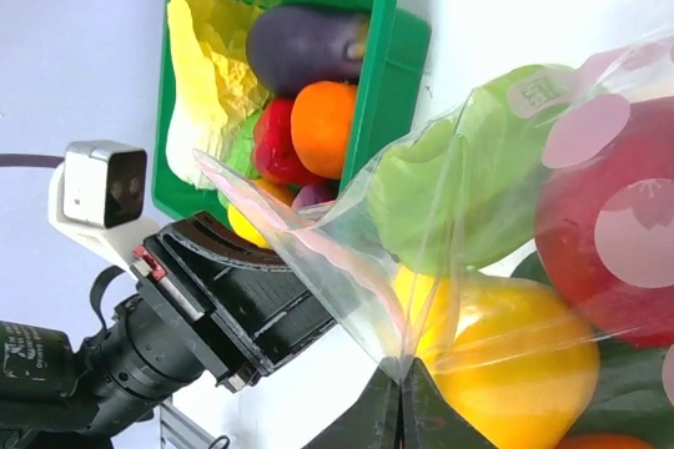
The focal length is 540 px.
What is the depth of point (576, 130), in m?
0.19
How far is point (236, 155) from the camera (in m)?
0.53
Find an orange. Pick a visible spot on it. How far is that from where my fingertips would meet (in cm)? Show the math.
Where the fingertips would meet: pixel (402, 367), depth ≈ 14.9 cm
Orange: pixel (322, 110), depth ≈ 38.7 cm
Forward = object depth − fingertip depth = 38.7 − 14.9 = 23.8 cm
Right of the fingertips ≈ -5.9 cm
Down from the fingertips ≈ -15.6 cm
Straight-line distance = √(forward² + right² + down²) = √(23.8² + (-5.9)² + (-15.6)²) = 29.1 cm
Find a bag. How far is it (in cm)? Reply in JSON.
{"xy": [635, 245], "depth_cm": 17.6}
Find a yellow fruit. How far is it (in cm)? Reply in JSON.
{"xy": [513, 372], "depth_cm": 17.7}
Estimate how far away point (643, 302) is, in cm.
17.7
